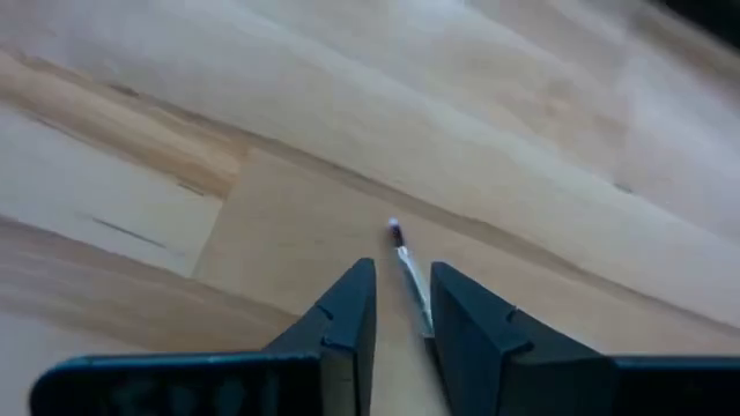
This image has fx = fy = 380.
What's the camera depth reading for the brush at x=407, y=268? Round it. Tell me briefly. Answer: The distance from the camera to the brush at x=407, y=268 is 12 centimeters.
